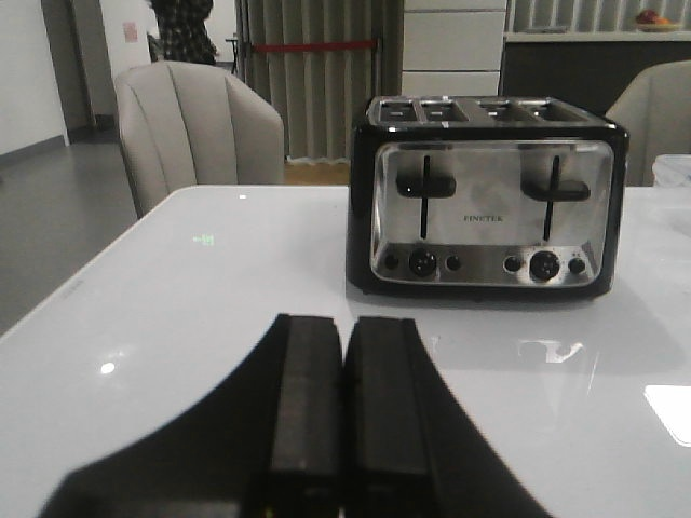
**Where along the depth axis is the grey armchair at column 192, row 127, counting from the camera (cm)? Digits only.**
152.6

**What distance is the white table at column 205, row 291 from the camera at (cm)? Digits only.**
56.4

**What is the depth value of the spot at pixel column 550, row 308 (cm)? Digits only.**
52.8

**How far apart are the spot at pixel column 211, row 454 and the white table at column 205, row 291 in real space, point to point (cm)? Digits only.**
51.4

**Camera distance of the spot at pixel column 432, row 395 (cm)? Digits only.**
8.9

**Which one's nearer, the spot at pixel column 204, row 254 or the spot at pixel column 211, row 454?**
spot at pixel column 211, row 454

